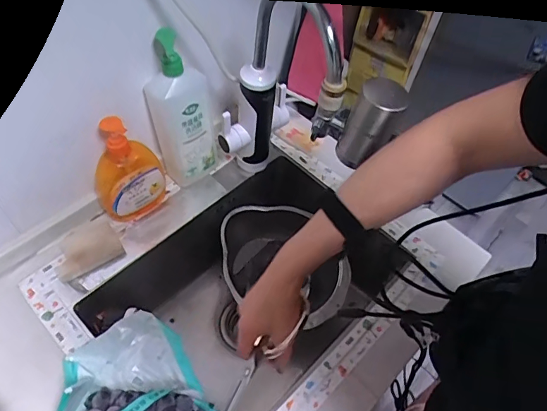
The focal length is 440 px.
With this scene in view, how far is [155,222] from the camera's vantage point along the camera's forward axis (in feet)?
2.43

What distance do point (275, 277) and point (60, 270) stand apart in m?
0.36

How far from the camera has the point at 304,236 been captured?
454mm

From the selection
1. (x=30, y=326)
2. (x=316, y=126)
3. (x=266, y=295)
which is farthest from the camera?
(x=30, y=326)

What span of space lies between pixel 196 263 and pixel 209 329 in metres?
0.13

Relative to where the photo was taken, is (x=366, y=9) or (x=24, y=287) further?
(x=366, y=9)

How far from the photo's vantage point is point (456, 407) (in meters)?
0.43

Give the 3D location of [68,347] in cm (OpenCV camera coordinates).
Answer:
(-28.3, 19.5, 60.7)

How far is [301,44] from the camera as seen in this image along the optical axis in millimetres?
798

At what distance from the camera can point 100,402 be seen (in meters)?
0.51

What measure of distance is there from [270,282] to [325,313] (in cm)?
31.7

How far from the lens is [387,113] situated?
0.48m

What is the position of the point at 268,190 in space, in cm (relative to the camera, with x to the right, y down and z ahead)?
(-1.0, -2.9, 83.6)

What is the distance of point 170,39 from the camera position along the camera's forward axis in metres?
0.59

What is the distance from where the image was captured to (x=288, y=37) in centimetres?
77.0

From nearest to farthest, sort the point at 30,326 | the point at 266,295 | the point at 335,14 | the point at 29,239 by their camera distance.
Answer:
the point at 266,295 < the point at 30,326 < the point at 29,239 < the point at 335,14

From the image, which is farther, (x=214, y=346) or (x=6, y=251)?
(x=214, y=346)

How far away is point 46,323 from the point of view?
0.62 meters

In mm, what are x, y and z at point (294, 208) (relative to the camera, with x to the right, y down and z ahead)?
(39, 6, 829)

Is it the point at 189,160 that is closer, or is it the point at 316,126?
the point at 316,126

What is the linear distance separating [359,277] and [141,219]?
1.393 ft

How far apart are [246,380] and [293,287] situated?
0.412 feet

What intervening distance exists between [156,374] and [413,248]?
0.45 m
